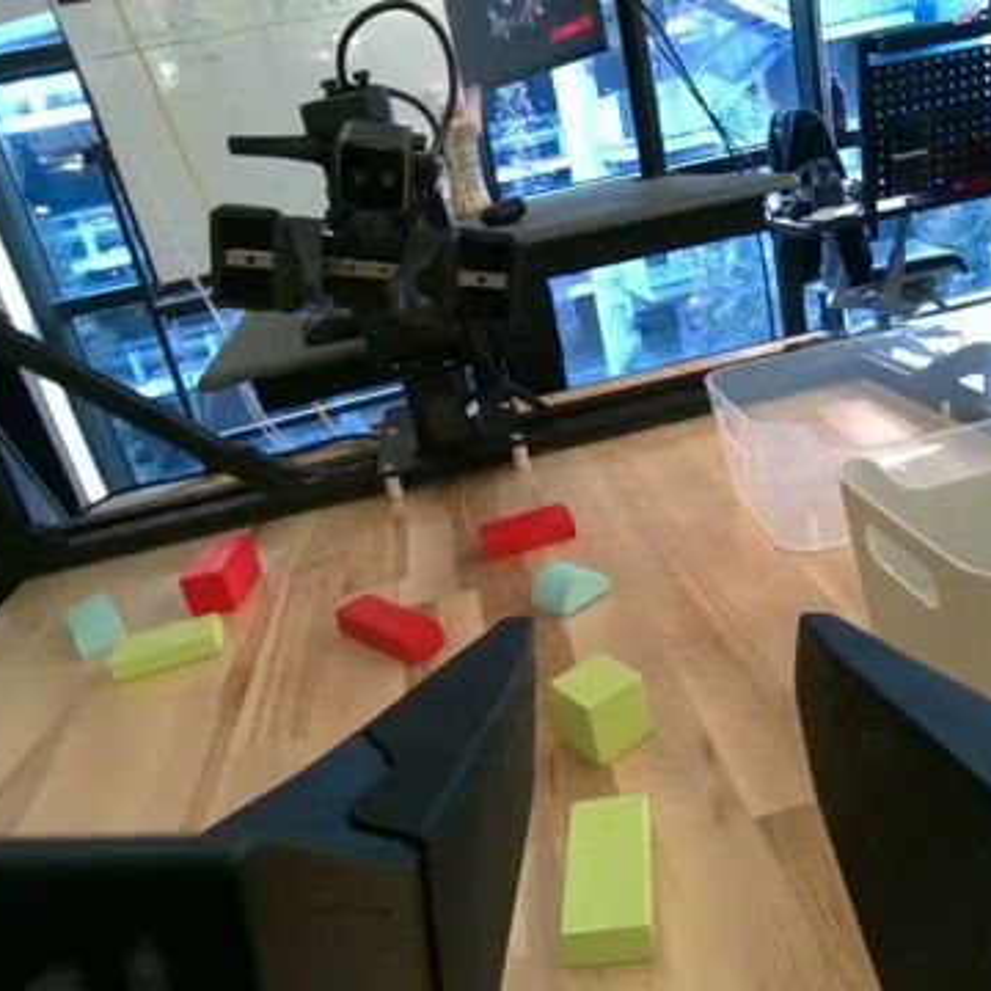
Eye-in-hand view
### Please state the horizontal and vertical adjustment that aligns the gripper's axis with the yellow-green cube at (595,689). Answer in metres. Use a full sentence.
The alignment correction needed for the yellow-green cube at (595,689) in the end effector's frame is 0.009 m left and 0.152 m down.

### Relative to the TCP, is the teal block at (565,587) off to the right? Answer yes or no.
no

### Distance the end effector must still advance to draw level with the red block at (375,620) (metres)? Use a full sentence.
Ignoring sideways offset, the red block at (375,620) is ahead of the fingertips along the approach axis by 0.354 m.

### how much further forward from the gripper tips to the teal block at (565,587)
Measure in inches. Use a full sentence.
The remaining forward travel before the fingers are even with the teal block at (565,587) is 14.2 in.

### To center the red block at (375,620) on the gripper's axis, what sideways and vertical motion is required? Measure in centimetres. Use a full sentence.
The in-plane displacement from the gripper axis to the red block at (375,620) amounts to 13.4 cm left and 18.7 cm down.

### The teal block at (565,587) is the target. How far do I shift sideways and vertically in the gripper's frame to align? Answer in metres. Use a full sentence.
In the gripper frame, pointing the fingers straight at the teal block at (565,587) calls for a shift of 0.026 m left and 0.170 m down.

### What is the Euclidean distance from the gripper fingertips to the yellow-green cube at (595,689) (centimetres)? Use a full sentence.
Measured at the fingertips, my distance to the yellow-green cube at (595,689) is 27.6 cm.

